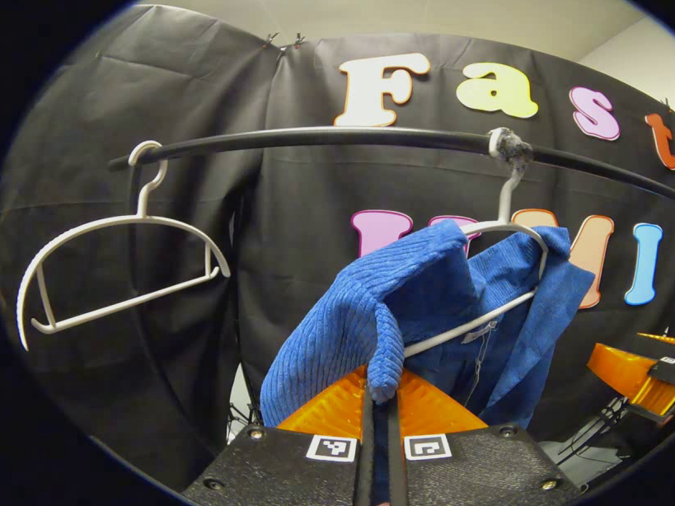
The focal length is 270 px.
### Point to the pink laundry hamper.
There isn't a pink laundry hamper in this view.

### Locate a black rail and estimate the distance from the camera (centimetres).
column 348, row 138, 18.4 cm

